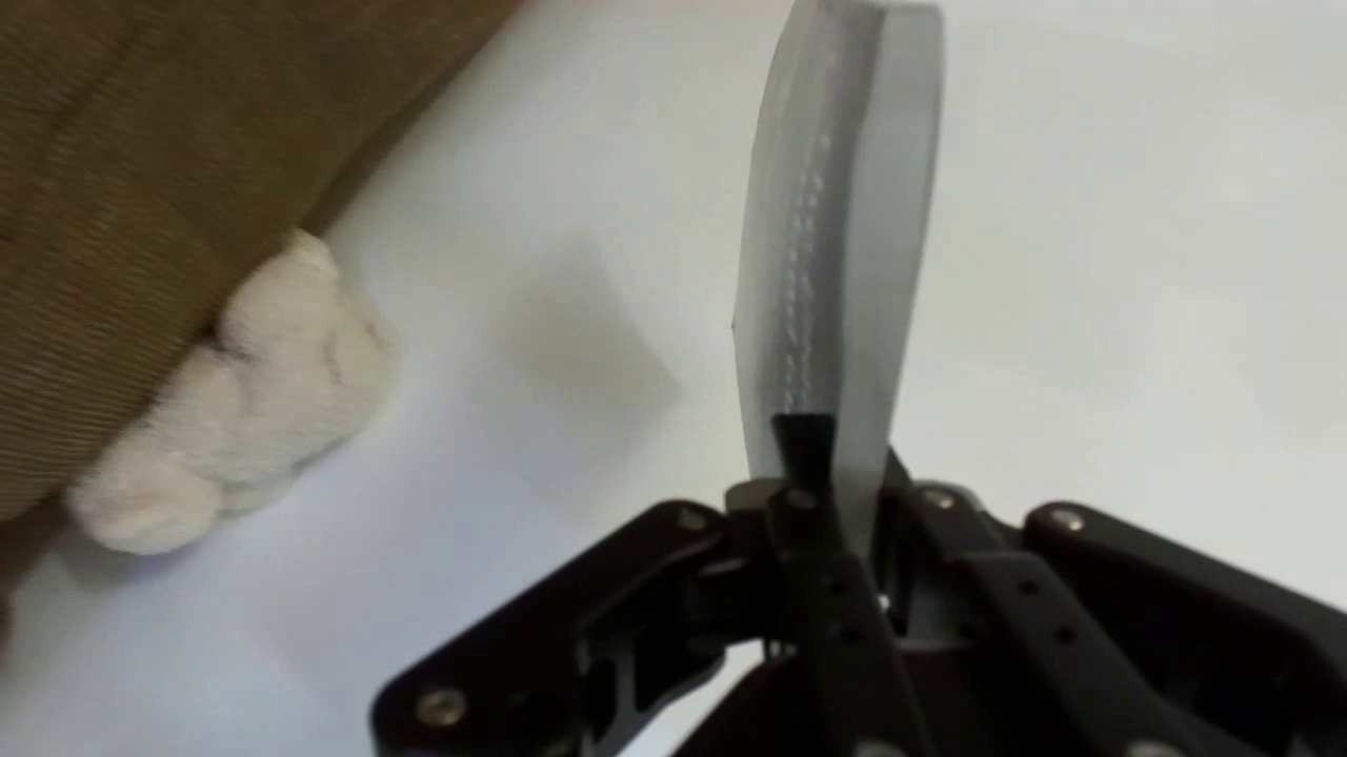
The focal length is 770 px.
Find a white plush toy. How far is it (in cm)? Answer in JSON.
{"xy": [274, 392], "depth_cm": 38.4}
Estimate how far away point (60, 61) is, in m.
0.236
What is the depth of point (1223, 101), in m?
0.432
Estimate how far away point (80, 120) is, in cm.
24.8
